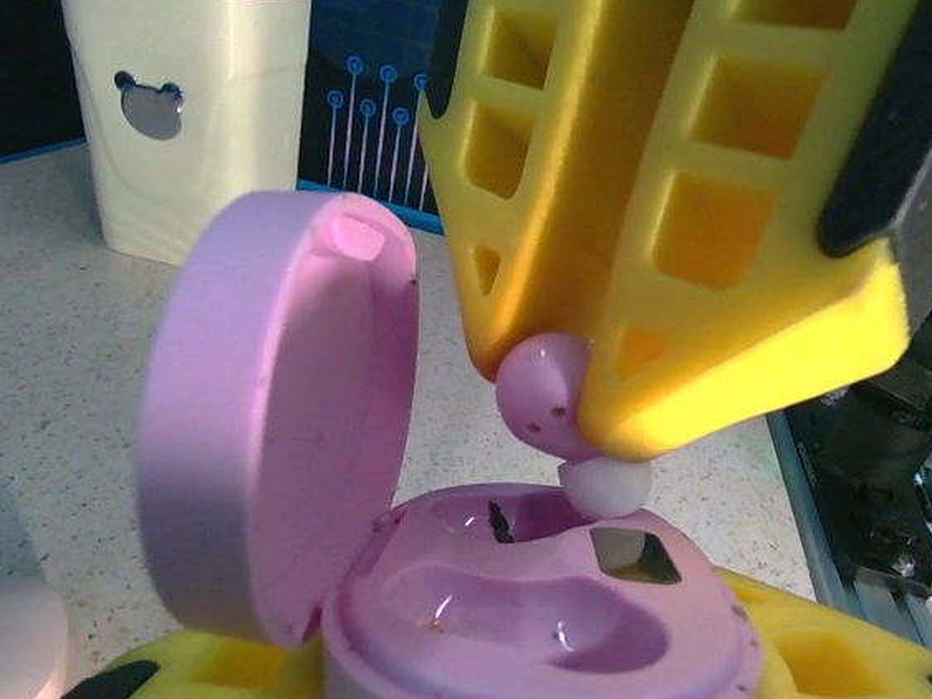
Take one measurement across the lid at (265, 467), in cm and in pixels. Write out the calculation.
Physical size ≈ 3.5 cm
Endpoints: (238, 635), (312, 193)
Size in pixels = √((312 - 238)² + (635 - 193)²) = 448 px
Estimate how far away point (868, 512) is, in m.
0.41
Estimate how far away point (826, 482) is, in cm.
42.7
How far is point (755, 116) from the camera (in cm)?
6.3
